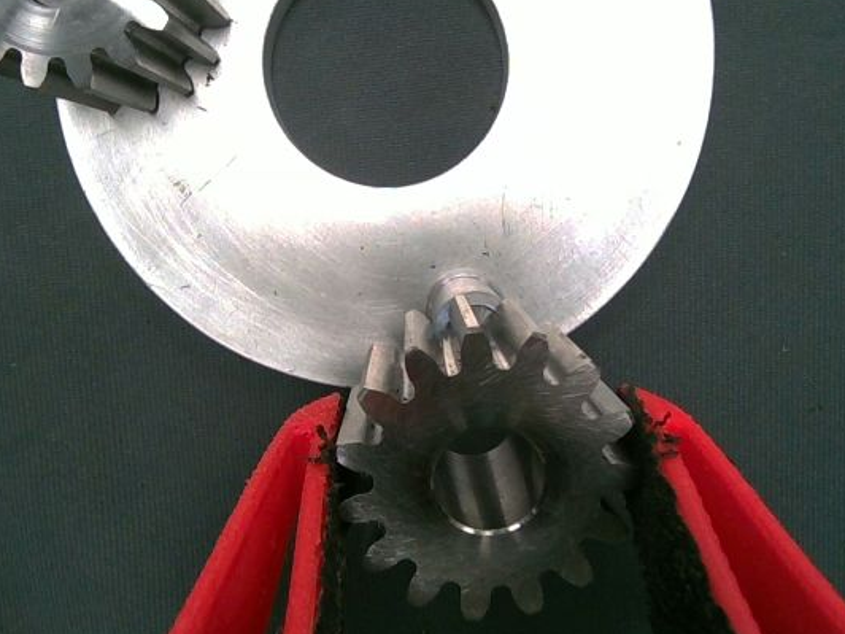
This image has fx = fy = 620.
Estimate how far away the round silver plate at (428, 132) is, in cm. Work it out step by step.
Real size ≈ 13.1 cm
Opposite edges: (65, 132), (702, 132)
Size in the image = 702 - 65 = 637 px
Distance = focal length * real size / size in the image = 620 * 13.1 / 637 = 12.8 cm
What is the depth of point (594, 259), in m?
0.129
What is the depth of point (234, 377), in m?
0.135
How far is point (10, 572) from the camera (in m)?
0.139
